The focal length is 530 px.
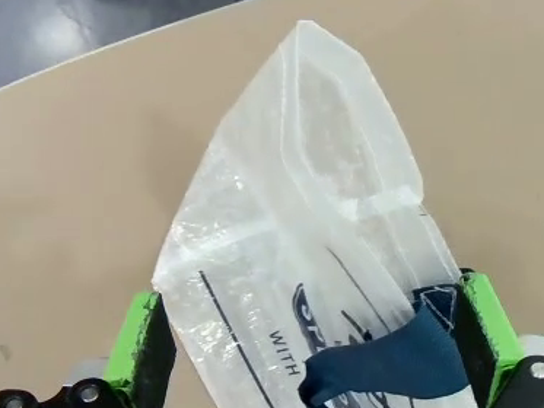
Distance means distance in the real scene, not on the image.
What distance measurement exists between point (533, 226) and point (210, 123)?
35.0 cm

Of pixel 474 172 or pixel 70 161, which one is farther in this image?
pixel 474 172

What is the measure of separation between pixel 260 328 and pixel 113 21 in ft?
3.579

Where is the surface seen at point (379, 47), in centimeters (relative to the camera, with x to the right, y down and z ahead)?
(10.1, -14.9, 48.1)

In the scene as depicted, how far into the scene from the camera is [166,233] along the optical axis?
41.2 cm

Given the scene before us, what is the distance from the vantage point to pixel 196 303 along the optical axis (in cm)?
41.2

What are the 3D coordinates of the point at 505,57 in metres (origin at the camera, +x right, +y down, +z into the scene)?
(0.256, -0.160, 0.527)

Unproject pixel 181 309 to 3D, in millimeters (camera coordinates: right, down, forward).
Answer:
(-72, 83, 408)

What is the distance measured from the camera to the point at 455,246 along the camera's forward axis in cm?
48.3

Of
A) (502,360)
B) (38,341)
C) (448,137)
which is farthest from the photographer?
(448,137)

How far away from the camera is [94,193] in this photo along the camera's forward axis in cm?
40.0

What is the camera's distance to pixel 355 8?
477 millimetres

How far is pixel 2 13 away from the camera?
46.43 inches

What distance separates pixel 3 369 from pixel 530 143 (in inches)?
21.73

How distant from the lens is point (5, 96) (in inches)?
15.17

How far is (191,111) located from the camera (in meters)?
0.427

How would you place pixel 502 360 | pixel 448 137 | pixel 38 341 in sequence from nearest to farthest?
1. pixel 502 360
2. pixel 38 341
3. pixel 448 137

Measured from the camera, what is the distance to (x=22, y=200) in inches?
15.09

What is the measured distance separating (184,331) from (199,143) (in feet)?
0.494

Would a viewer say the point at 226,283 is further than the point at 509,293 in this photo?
No

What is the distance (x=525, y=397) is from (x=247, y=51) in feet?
1.315

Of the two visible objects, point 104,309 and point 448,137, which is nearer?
point 104,309

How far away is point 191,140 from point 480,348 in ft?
1.121
